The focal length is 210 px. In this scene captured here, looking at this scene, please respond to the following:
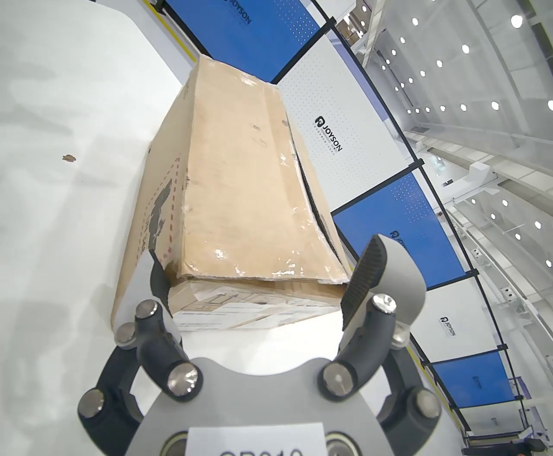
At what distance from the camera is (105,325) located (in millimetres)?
206

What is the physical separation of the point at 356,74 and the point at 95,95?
86.81 inches

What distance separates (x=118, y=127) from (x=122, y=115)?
3.3cm

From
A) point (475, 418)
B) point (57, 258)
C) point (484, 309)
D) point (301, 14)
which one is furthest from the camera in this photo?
point (475, 418)

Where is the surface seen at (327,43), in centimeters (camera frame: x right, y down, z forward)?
(53.5, -169.9, 175.5)

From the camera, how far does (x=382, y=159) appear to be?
2.076 m

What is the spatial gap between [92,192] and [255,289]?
249mm

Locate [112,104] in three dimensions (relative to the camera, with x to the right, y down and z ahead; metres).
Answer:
(-0.264, -0.213, 0.330)

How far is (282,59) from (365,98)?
890mm

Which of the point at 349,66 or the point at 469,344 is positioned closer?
the point at 349,66

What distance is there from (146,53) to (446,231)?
284.9 cm

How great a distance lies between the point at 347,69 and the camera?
1806mm

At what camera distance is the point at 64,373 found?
0.168 meters

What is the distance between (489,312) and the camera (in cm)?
234.0

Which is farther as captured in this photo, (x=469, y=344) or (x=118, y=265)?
(x=469, y=344)

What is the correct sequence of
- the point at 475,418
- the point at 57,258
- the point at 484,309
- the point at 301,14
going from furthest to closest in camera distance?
the point at 475,418
the point at 484,309
the point at 301,14
the point at 57,258

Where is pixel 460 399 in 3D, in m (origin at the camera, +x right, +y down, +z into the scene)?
(3.194, 2.793, 3.124)

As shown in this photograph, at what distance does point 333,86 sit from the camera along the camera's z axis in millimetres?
1909

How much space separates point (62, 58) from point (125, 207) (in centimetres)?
29.3

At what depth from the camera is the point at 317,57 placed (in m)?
1.835

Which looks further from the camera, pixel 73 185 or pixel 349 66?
pixel 349 66

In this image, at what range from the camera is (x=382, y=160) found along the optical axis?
6.823ft

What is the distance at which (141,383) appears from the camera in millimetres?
201
